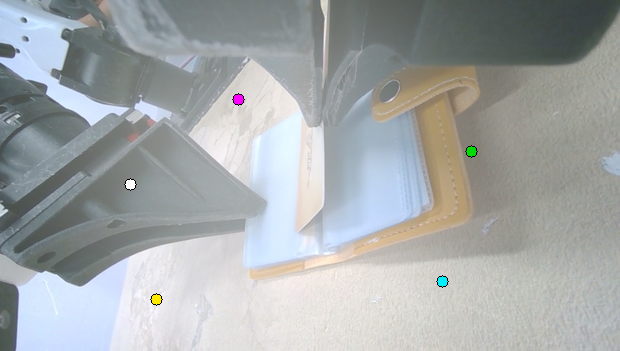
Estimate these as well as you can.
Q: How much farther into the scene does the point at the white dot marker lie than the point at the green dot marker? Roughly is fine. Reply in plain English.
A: With the point at the green dot marker set to zero depth, the point at the white dot marker sits at 6 centimeters.
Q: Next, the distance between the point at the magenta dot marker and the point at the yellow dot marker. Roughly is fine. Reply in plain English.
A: The 3D distance between the point at the magenta dot marker and the point at the yellow dot marker comes to 25 centimeters.
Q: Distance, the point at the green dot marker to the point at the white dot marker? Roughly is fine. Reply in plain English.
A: The distance from the point at the green dot marker to the point at the white dot marker is 17 centimeters.
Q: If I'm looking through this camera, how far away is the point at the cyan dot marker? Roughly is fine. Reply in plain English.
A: Relative to the camera, the point at the cyan dot marker sits at a depth of 11 centimeters.
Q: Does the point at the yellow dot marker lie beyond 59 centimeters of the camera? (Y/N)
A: N
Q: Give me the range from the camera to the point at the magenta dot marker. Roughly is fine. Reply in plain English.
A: The camera is separated from the point at the magenta dot marker by 33 centimeters.
